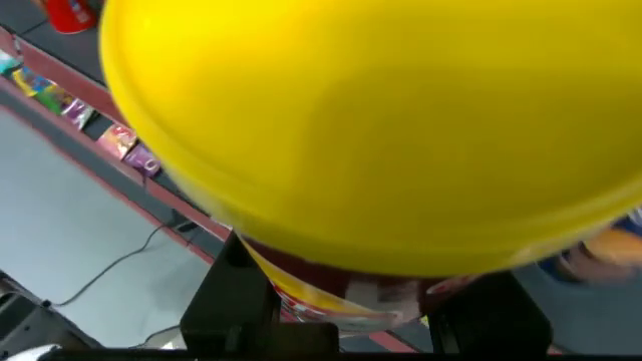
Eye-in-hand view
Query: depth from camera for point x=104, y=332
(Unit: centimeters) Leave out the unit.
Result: 115.2
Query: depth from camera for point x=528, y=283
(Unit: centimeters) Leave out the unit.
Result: 30.8
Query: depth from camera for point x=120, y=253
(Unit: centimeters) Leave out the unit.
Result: 122.7
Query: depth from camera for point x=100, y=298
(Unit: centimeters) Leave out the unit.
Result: 119.6
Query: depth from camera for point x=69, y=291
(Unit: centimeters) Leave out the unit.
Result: 118.7
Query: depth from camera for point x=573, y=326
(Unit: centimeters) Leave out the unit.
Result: 28.8
